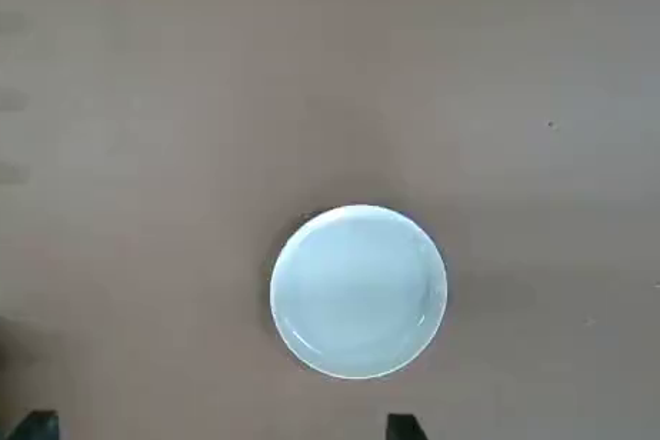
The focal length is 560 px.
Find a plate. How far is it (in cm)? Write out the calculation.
Location: (359, 276)
Edge pixels: (270, 291), (446, 291)
Apparent size = 446 - 270 = 176 px
True size: about 18.4 cm
Distance from the camera = focal length * true size / apparent size = 560 * 18.4 / 176 = 58.5 cm
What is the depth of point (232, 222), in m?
0.59
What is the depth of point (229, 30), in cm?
56.1
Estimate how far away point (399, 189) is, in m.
0.58
